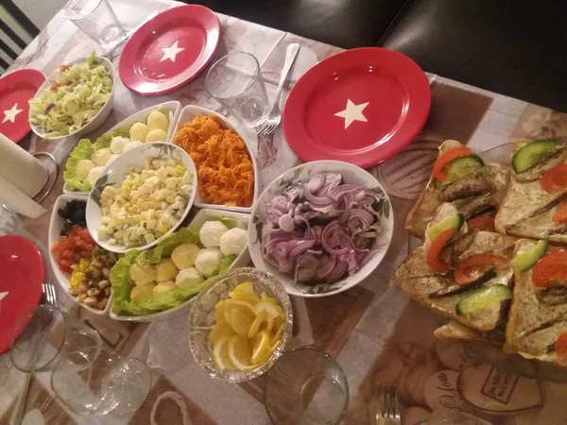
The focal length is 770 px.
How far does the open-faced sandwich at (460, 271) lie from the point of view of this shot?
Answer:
about 1015 millimetres
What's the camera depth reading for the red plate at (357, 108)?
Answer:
about 1287 millimetres
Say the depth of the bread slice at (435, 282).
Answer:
about 1024 millimetres
